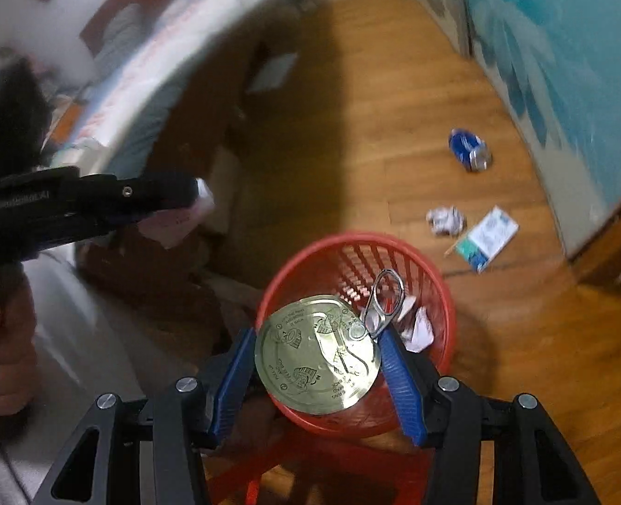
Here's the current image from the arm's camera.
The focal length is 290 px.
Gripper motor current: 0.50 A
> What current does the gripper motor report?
0.50 A
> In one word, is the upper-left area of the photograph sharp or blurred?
Blurred
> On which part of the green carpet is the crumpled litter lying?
The floor is brown wood, not green carpet.
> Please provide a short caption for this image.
A gripper with blue-padded jaws holds a gold can lid above a red plastic basket.
> 9.8 cm — is point [461, 398] closer than that to the camera? Answer in JSON.
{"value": true}
> Which is nearer to the camera, would you say: point [157, 293] or the gold can lid @ [316, 355]? Answer in JSON.
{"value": "gold can lid @ [316, 355]"}
